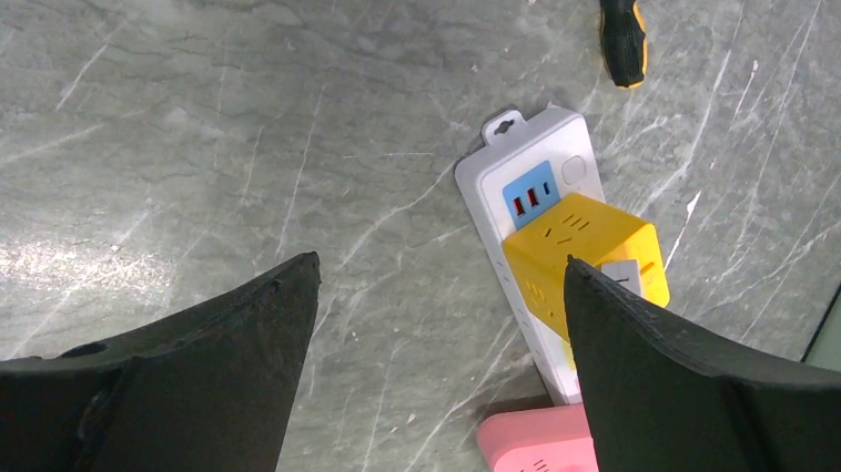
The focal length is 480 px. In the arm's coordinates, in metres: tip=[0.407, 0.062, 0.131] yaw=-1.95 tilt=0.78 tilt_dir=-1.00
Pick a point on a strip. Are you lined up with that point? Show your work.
Strip: pixel (506, 178)
Spot straight below the gripper: (336, 188)
Gap right in the image ≈ 0.084 m
Gap up in the image ≈ 0.002 m
Image right, in the arm's axes = (cos(yaw), sin(yaw)) = (cos(-1.95), sin(-1.95)) = (-0.370, -0.929)
Image up, in the arm's axes = (-sin(yaw), cos(yaw)) = (0.929, -0.370)
Move = gap right × image right + gap up × image up = 0.084 × (-0.370, -0.929) + 0.002 × (0.929, -0.370) = (-0.029, -0.079) m
Goal = tip + move = (0.407, 0.062) + (-0.029, -0.079) = (0.378, -0.017) m
Length of the move = √((-0.029)² + (-0.079)²) = 0.084 m
Lined up (within 0.02 m)? 0.084 ≥ 0.02, so no
